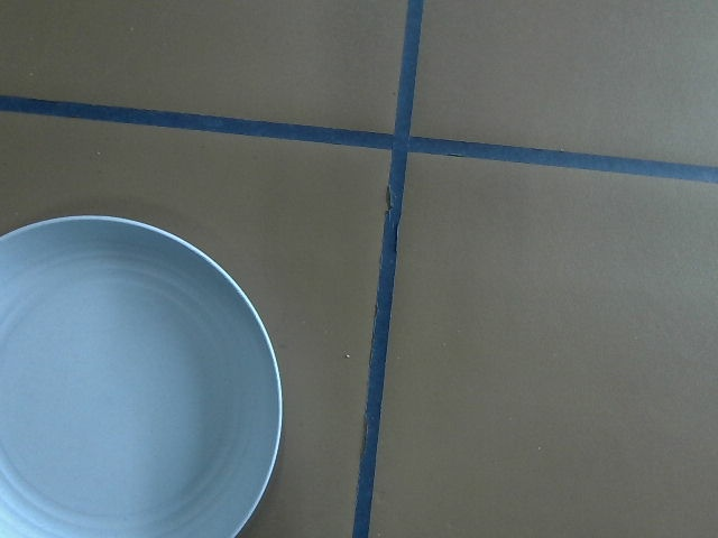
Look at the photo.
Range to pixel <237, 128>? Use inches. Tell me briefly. The z-distance from the camera to pixel <237, 128> is 13.3 in.
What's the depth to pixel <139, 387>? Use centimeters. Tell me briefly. In camera coordinates, pixel <139, 387> has a depth of 33.2 cm.
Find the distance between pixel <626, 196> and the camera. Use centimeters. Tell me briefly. The distance from the camera to pixel <626, 196> is 34.2 cm.
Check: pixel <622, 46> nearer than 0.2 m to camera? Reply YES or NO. NO.
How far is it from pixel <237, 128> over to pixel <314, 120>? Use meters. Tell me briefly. distance from pixel <237, 128> to pixel <314, 120> is roughly 0.050 m
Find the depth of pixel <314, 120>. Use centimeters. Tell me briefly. From the lens, pixel <314, 120> is about 33.8 cm away.
